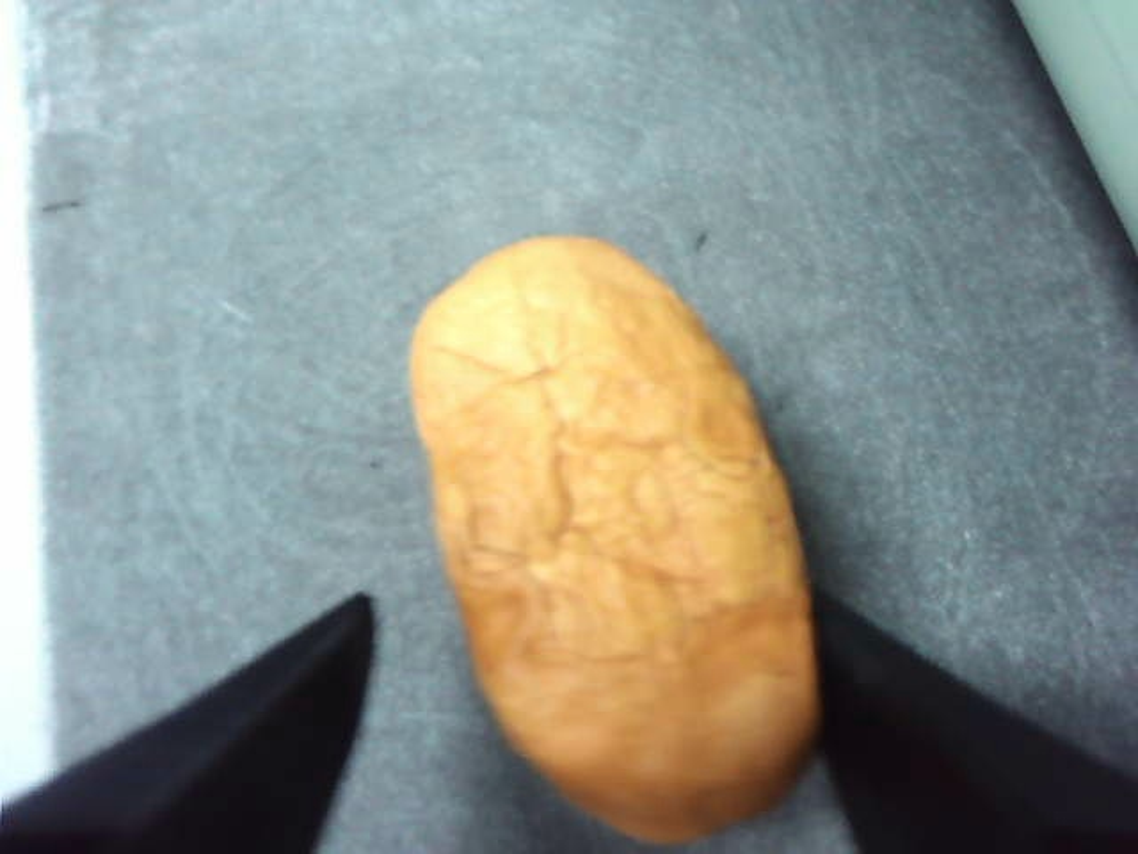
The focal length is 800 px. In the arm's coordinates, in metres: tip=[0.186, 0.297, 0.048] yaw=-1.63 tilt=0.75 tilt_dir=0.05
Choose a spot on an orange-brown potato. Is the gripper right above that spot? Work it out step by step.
Orange-brown potato: at (614, 534)
Spot straight below the gripper: (589, 617)
Gap right in the image ~ 0.005 m
Gap up in the image ~ 0.007 m
Image right, in the arm's axes = (cos(yaw), sin(yaw)) = (cos(-1.63), sin(-1.63)) = (-0.059, -0.998)
Image up, in the arm's axes = (-sin(yaw), cos(yaw)) = (0.998, -0.059)
Move = gap right * image right + gap up * image up = 0.005 * (-0.059, -0.998) + 0.007 * (0.998, -0.059) = (0.007, -0.005) m
Goal = tip + move = (0.186, 0.297) + (0.007, -0.005) = (0.193, 0.292) m
Length of the move = sqrt(0.007**2 + (-0.005)**2) = 0.009 m
Lined up (within 0.02 m)? 0.009 < 0.02, so yes
